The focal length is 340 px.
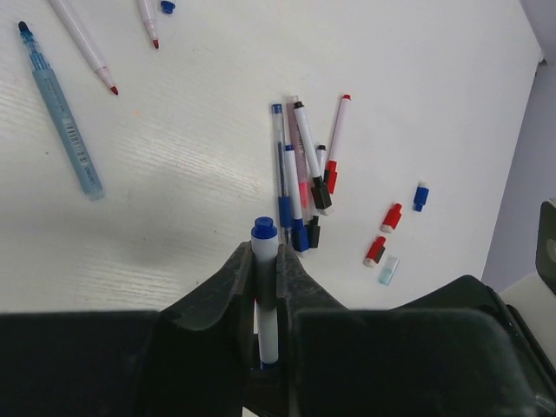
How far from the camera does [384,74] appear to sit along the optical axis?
389 mm

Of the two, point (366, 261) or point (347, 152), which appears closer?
point (347, 152)

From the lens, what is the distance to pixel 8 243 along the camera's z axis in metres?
0.201

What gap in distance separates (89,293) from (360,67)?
0.331m

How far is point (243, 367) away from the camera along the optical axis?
0.270 feet

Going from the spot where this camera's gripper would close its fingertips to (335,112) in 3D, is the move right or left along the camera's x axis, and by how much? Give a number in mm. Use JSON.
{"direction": "right", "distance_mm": 63}

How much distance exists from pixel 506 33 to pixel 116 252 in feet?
2.240

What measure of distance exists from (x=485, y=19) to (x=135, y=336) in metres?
0.662

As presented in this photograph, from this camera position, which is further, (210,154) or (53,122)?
(210,154)

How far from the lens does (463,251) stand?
1.935 feet

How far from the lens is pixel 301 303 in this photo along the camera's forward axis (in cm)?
8.2

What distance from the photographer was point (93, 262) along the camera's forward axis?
0.761 ft

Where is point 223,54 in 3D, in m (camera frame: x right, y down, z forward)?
(-0.045, -0.126, 0.267)

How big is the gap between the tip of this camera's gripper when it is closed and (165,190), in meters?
0.137

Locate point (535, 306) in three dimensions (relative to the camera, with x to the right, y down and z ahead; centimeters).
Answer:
(11.6, 4.2, 15.3)

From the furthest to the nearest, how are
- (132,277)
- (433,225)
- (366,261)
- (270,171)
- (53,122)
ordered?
1. (433,225)
2. (366,261)
3. (270,171)
4. (132,277)
5. (53,122)

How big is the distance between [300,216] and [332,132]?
0.317ft

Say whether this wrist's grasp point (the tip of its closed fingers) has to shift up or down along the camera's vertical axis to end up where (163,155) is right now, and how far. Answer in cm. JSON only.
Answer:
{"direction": "up", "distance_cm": 5.9}

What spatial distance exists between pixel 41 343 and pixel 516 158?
2.870 feet

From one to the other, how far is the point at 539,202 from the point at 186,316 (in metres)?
0.804

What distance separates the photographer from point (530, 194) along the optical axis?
2.245 feet

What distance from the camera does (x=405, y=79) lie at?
16.34 inches

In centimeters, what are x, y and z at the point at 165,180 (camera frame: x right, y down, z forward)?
(-8.6, -2.5, 25.4)

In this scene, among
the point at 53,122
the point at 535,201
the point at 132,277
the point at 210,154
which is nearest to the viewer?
the point at 53,122

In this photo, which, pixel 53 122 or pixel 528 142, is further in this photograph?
pixel 528 142

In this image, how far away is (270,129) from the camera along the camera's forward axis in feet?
1.000

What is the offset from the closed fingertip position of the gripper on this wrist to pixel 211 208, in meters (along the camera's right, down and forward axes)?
(-0.051, -0.021, 0.131)
